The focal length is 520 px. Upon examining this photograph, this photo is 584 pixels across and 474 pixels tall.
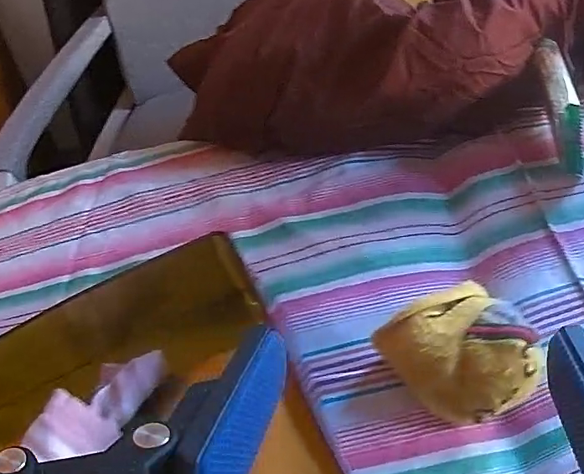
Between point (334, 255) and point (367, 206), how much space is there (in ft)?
0.149

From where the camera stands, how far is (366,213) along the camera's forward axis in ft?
1.104

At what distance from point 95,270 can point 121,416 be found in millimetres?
147

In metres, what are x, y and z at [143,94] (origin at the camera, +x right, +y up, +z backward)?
(-0.305, 0.272, -0.972)

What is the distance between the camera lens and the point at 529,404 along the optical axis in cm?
22.3

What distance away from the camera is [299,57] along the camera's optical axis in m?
0.350

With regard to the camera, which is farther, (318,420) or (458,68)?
(458,68)

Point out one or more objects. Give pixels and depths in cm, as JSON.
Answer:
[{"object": "crumpled yellow wrapper", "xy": [461, 365], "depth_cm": 20.9}, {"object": "gold tray", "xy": [109, 323], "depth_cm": 30.4}]

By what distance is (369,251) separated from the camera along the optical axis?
31.3cm

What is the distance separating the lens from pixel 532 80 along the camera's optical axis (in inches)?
13.46

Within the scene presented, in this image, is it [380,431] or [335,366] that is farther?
[335,366]

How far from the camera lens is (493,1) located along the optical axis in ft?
0.976

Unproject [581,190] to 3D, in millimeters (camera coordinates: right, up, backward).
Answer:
(190, 29, -301)

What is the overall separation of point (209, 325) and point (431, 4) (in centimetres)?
25.1

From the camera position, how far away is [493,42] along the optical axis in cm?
30.3

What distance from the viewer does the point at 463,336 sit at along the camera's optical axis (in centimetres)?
21.6

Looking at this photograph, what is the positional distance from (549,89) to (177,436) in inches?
12.50

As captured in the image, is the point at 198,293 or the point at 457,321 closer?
the point at 457,321
